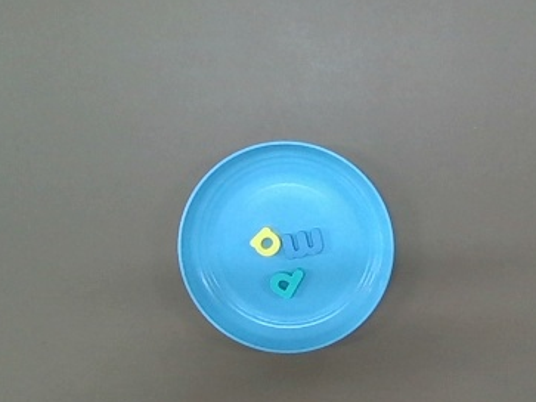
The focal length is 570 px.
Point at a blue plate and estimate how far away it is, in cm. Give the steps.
Position in the image: (293, 188)
Opposite edges: (179, 247), (393, 247)
Size in pixels = 393 - 179 = 214 px
Actual size: about 19.6 cm
Depth = focal length * actual size / size in pixels = 570 * 19.6 / 214 = 52.2 cm
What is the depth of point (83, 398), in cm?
55.8
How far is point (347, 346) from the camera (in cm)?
56.2
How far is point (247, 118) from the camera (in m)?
0.531
